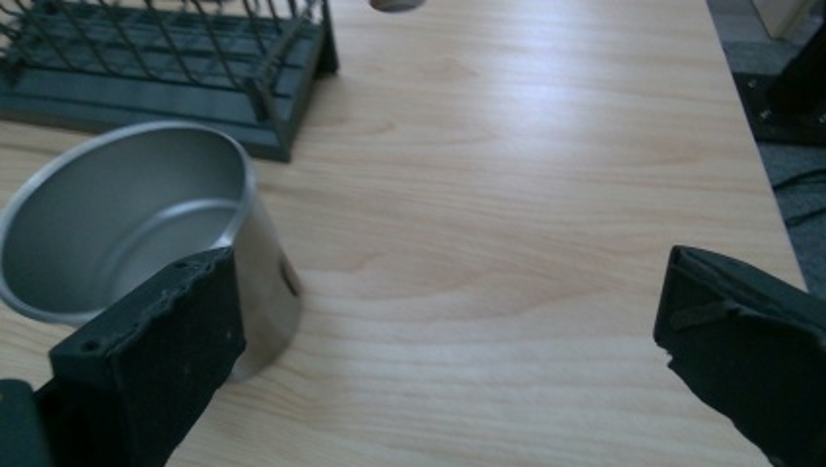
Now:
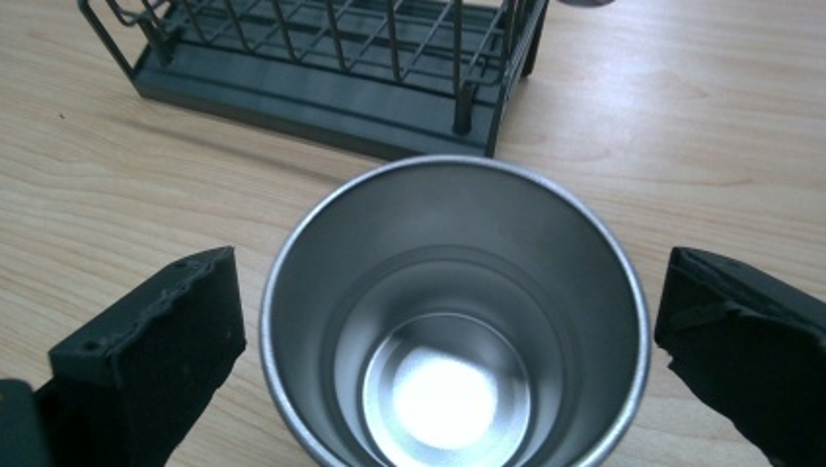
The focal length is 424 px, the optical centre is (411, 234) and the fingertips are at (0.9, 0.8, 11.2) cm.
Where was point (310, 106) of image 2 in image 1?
[143, 112]
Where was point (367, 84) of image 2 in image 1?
[190, 89]
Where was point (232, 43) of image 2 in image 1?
[59, 63]
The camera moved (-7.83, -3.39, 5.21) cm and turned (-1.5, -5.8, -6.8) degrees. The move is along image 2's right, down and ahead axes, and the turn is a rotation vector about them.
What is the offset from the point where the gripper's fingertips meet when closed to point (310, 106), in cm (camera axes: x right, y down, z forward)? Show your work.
Match in image 1: (143, 112)
Lens distortion: small
Corrected for the turn = (143, 112) rotated by (1.5, 5.8, 6.8) degrees = (213, 80)
Disparity in x = 213 - 310 = -97 px
Pixels from centre = 213 - 411 = -198 px
Depth = (focal length * move right - pixels from centre * move ahead) / disparity = (424 * (-7.83) - (-198) * 5.21) / (-97) = (-3319.92 - (-1031.58)) / (-97) = -2288.34 / (-97) = 23.6 cm
Right of the camera = (x - centre x) * depth / focal length = (310 - 411) * 23.6 / 424 = -5.6 cm
Down from the camera = (y - centre y) * depth / focal length = (106 - 234) * 23.6 / 424 = -7.1 cm
Offset = (right, down, depth) - fingertips = (-5.6, -7.1, 23.6) - (0.9, 0.8, 11.2) = (-6.5, -7.9, 12.4) cm
Would closing now pinch that exact spot? no
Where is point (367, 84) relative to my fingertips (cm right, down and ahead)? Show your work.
Match in image 1: (190, 89)
Lens distortion: small
Corrected for the turn = (190, 89) rotated by (1.5, 5.8, 6.8) degrees = (258, 61)
Disparity in x = 258 - 367 = -109 px
Pixels from centre = 258 - 411 = -153 px
Depth = (focal length * move right - pixels from centre * move ahead) / disparity = (424 * (-7.83) - (-153) * 5.21) / (-109) = (-3319.92 - (-797.13)) / (-109) = -2522.79 / (-109) = 23.1 cm
Right of the camera = (x - centre x) * depth / focal length = (367 - 411) * 23.1 / 424 = -2.4 cm
Down from the camera = (y - centre y) * depth / focal length = (84 - 234) * 23.1 / 424 = -8.2 cm
Offset = (right, down, depth) - fingertips = (-2.4, -8.2, 23.1) - (0.9, 0.8, 11.2) = (-3.3, -9.0, 11.9) cm
Would closing now pinch that exact spot? no
